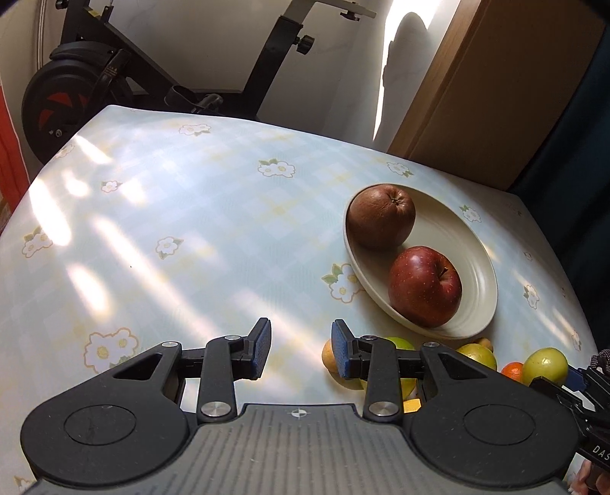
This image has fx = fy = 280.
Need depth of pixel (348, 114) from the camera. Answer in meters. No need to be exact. Around 0.80 meters.
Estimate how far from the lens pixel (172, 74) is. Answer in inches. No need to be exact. Around 31 inches.
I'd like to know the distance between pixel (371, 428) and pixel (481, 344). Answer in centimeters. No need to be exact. Around 23 centimeters.
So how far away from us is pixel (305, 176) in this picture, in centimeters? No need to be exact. Around 33 centimeters.
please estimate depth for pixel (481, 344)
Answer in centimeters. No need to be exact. Around 22 centimeters.
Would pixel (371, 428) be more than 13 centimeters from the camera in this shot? Nope.
